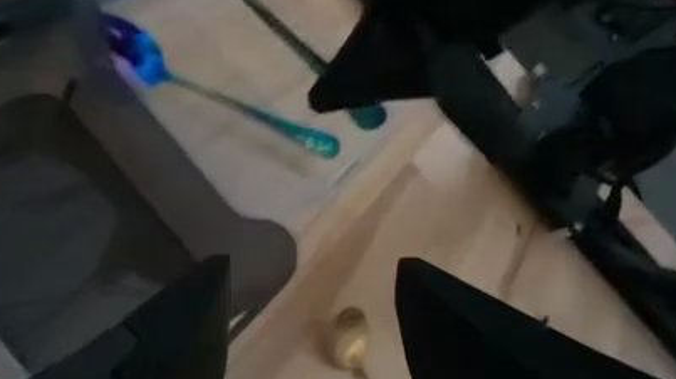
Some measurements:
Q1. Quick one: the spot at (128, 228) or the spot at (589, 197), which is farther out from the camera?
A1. The spot at (589, 197).

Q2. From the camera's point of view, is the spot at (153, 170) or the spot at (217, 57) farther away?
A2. The spot at (217, 57).

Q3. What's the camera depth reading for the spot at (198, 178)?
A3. ~30.4 cm.

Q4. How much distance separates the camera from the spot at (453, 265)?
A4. ~47.9 cm.

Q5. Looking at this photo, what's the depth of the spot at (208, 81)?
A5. ~40.8 cm.

